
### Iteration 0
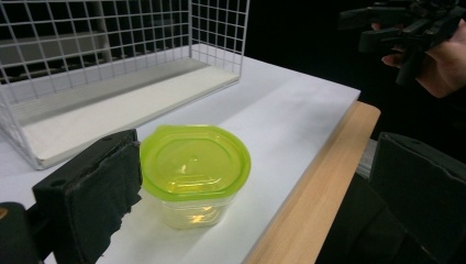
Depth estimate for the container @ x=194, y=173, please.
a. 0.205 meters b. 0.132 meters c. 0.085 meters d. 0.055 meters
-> a
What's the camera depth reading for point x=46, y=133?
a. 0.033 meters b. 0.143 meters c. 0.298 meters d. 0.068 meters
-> c
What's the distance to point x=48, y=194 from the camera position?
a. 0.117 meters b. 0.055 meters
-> b

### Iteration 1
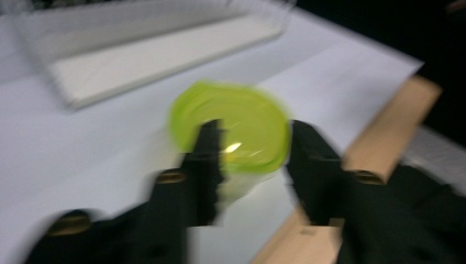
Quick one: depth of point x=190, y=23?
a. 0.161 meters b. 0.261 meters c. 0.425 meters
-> c
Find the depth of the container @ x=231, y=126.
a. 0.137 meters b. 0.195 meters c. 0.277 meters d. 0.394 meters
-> b
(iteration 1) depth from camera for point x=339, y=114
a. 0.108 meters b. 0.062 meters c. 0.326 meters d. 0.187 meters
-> c
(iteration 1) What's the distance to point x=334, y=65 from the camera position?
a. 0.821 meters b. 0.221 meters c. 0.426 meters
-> c

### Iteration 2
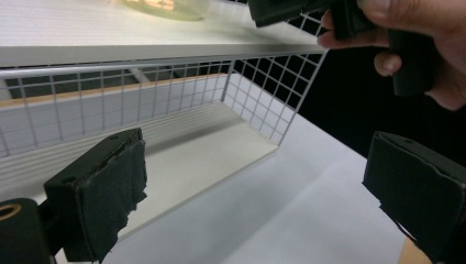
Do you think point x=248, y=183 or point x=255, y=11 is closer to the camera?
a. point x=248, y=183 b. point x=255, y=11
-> b
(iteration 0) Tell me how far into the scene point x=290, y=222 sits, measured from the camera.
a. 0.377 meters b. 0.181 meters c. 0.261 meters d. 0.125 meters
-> c
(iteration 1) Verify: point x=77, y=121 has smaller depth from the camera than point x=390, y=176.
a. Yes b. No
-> a
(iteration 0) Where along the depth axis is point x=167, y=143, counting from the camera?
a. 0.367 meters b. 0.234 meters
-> b
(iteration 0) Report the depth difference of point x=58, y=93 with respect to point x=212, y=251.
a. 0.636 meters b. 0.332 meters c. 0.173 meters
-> c
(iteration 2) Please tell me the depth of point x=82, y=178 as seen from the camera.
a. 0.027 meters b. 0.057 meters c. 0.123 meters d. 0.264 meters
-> b
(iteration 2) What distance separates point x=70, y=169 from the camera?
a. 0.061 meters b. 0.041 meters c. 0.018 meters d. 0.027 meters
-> a
